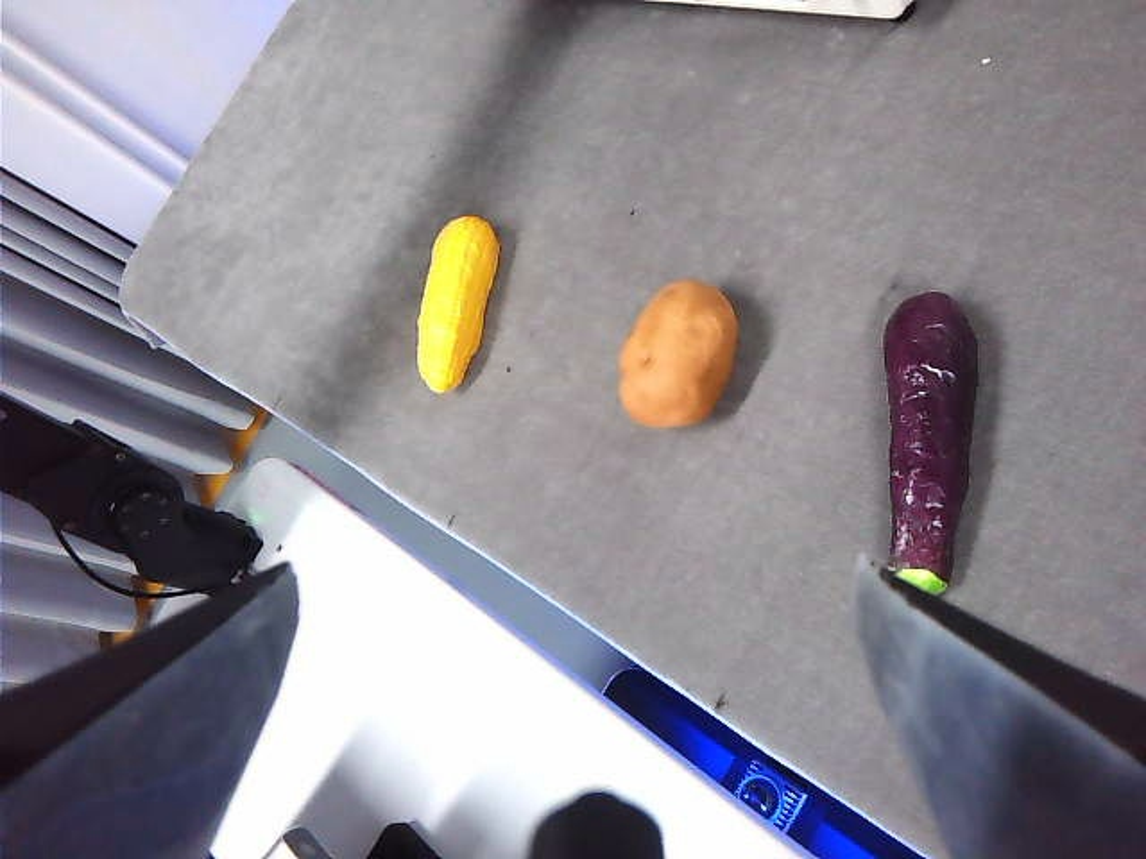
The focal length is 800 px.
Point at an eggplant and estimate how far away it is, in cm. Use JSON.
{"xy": [932, 430], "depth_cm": 38.9}
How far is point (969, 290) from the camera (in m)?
0.439
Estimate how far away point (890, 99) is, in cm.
50.0
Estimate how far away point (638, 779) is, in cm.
43.5
